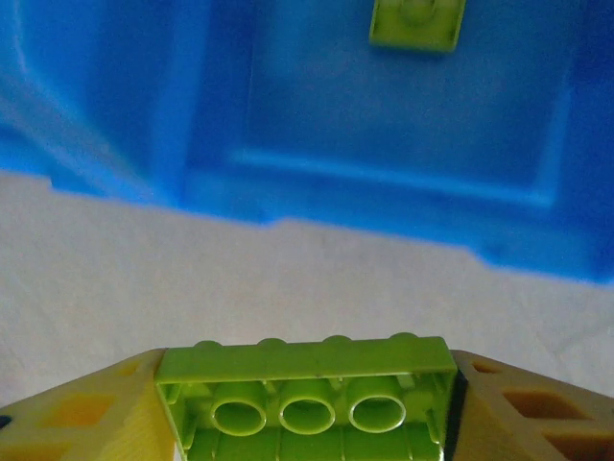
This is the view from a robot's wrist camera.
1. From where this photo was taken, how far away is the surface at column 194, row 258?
19.2 cm
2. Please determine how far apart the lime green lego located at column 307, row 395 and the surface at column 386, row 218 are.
5.6 cm
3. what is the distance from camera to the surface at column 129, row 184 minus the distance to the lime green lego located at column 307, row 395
2.6 cm
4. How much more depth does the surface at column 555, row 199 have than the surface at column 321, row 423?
6.1 cm
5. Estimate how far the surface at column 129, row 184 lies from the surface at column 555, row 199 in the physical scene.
15.4 cm
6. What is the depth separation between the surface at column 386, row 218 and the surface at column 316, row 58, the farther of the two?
4.3 cm
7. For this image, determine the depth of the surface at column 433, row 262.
17.0 cm
